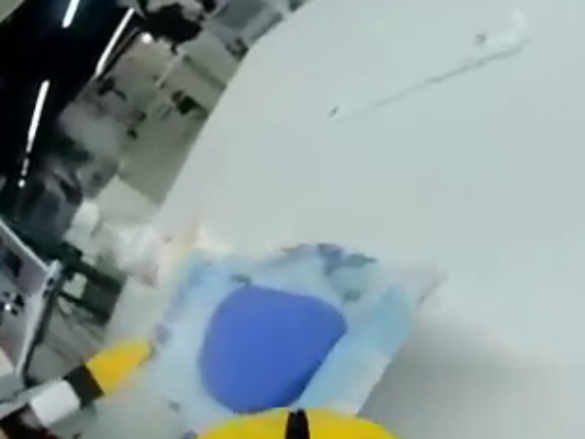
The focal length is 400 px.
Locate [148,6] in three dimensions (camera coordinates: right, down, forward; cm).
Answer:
(-133.2, -200.1, 313.2)

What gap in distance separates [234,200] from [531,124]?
0.400 m

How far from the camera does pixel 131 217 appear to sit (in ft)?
6.983

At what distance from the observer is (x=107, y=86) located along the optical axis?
4620 mm

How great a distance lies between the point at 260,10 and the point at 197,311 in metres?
2.884

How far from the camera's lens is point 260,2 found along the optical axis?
2588mm

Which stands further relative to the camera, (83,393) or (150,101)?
(150,101)

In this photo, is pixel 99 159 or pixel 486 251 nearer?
pixel 486 251

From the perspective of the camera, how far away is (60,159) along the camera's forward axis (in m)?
4.689

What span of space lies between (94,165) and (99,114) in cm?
70.2

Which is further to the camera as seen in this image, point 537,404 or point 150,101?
point 150,101

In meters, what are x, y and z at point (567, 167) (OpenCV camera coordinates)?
(0.168, -0.033, 0.198)

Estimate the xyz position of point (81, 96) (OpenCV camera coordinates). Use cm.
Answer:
(-283.0, -168.1, 459.4)

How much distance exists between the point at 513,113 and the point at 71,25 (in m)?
5.323

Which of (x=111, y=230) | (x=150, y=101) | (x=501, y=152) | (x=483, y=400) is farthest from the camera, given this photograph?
(x=150, y=101)

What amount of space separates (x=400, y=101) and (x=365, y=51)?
0.169 metres

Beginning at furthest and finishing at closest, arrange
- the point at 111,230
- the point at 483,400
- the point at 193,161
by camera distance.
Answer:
the point at 193,161 → the point at 111,230 → the point at 483,400

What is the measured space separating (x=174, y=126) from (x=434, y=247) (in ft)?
16.572

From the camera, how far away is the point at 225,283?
254 mm

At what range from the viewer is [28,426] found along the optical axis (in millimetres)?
199

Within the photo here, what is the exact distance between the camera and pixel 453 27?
37.0cm

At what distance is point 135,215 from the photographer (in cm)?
214.7

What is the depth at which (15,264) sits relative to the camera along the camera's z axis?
712mm
